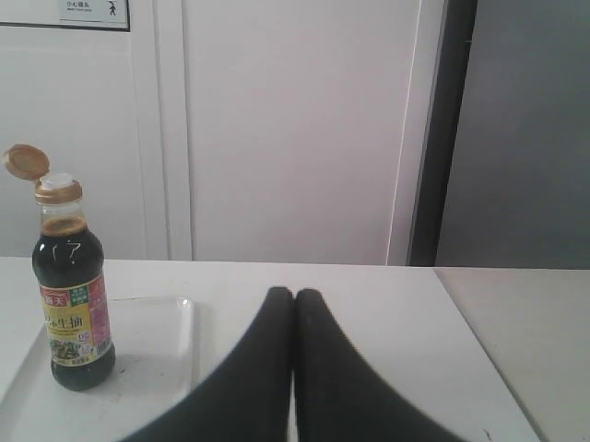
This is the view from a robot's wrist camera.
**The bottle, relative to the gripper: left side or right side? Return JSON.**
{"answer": "left"}

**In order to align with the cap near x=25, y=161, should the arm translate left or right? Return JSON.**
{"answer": "left"}

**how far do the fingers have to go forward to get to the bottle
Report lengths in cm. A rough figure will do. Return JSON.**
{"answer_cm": 31}

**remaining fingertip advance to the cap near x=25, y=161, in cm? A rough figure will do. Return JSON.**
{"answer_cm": 33}

